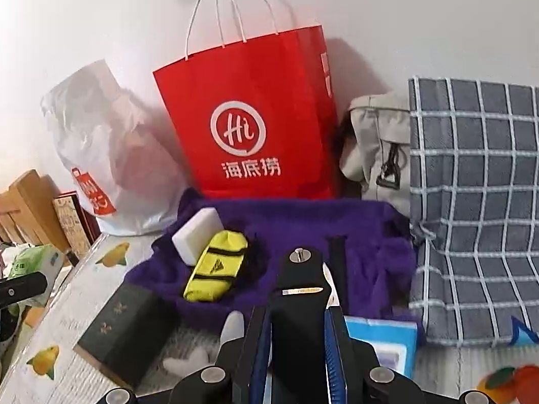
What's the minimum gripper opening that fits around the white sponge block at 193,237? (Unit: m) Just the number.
0.044
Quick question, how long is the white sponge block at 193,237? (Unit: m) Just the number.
0.083
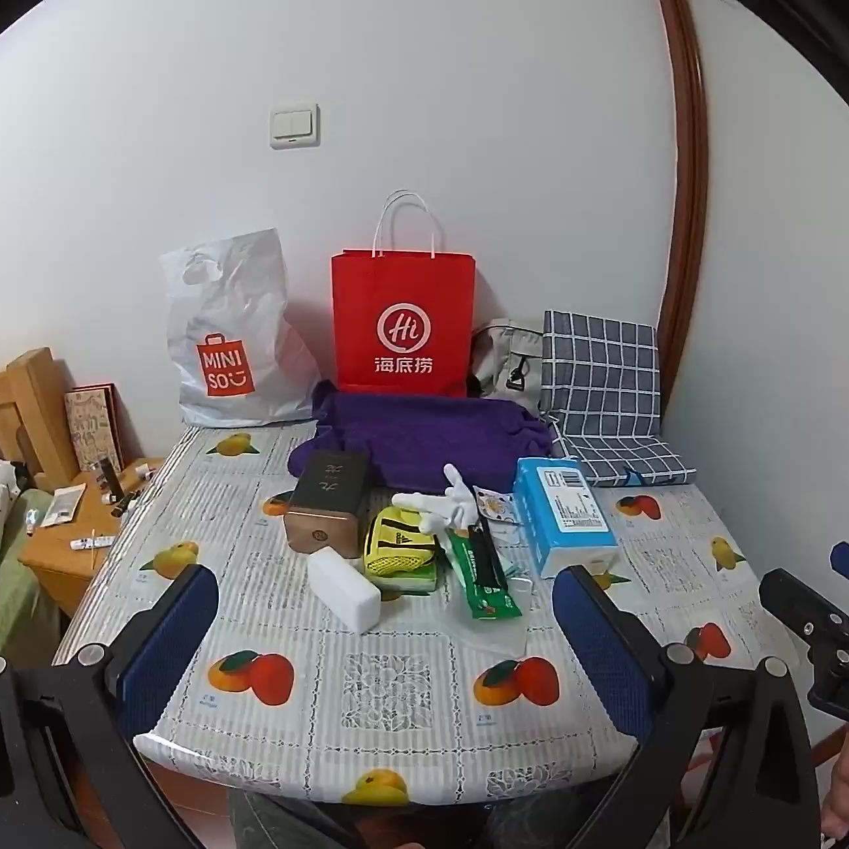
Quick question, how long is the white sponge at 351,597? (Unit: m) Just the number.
0.091
